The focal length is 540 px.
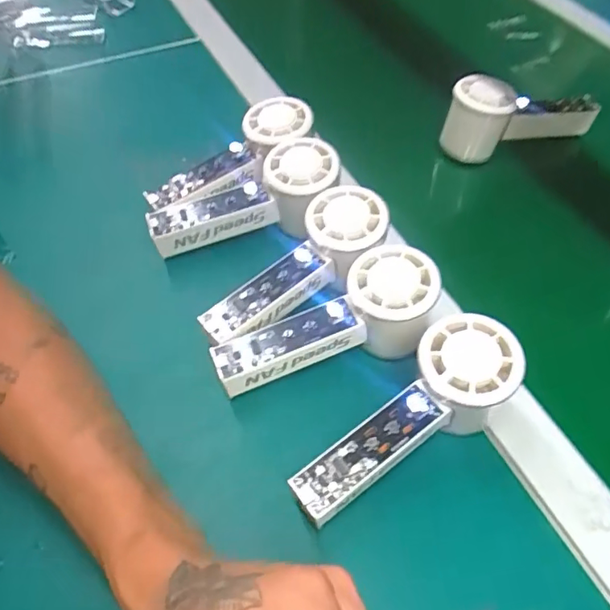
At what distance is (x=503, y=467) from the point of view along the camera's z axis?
0.322 meters

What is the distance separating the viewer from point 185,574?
0.760ft

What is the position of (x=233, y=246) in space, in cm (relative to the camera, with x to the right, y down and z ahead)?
(-5.7, -4.7, 43.0)

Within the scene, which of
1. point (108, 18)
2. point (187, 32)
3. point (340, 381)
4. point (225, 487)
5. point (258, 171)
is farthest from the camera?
point (108, 18)

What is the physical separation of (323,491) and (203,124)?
0.574m

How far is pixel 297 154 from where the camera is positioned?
0.407 meters

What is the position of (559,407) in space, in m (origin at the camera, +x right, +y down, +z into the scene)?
(0.278, 0.112, 0.585)

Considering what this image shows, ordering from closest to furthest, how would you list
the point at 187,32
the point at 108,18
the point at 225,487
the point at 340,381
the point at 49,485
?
the point at 49,485, the point at 225,487, the point at 340,381, the point at 187,32, the point at 108,18

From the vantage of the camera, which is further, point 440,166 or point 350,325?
point 440,166

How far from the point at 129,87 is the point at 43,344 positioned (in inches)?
20.94

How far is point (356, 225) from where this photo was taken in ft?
1.184

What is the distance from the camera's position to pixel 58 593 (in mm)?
285

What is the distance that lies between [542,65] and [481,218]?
0.276 metres

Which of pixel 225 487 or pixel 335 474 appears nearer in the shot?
pixel 335 474

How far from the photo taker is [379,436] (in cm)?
29.9

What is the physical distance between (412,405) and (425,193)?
0.312 meters

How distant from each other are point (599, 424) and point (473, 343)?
1.112 feet

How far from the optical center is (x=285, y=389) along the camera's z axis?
358mm

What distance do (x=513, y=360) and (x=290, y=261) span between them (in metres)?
0.156

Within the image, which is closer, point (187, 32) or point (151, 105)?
point (187, 32)

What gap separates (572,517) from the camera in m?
0.310

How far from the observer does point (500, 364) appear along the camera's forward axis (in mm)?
300

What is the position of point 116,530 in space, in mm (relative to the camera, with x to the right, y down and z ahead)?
(-88, 106, 251)
